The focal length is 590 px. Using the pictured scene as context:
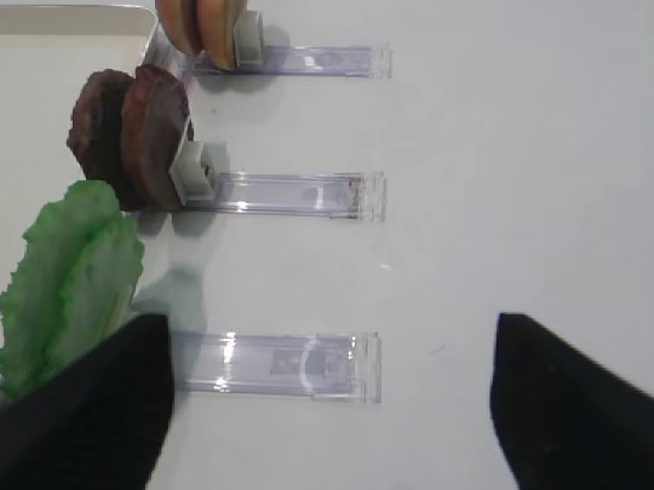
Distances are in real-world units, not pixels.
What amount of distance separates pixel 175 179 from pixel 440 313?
139 millimetres

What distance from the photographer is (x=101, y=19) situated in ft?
1.228

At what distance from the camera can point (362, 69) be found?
36.0 cm

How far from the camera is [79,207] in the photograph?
0.205m

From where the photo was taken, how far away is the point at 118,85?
260 millimetres

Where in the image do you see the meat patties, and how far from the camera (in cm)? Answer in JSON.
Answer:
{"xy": [130, 137], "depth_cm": 25.3}

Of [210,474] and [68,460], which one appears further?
[210,474]

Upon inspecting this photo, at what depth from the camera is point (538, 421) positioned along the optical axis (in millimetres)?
101

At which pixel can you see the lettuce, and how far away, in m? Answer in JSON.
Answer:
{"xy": [69, 278], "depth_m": 0.198}

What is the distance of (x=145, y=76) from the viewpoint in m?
0.258

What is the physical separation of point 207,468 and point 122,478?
0.142 meters

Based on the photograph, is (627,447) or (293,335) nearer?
(627,447)

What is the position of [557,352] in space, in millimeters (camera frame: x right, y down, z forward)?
(39, 18, 100)

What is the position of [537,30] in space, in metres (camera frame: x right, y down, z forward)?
(0.136, -0.139, 0.380)

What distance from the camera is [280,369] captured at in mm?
254

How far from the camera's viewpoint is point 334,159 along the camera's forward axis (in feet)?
1.051

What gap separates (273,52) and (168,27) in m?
0.072

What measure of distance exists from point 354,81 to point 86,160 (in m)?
0.168

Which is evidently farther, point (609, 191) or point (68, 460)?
point (609, 191)
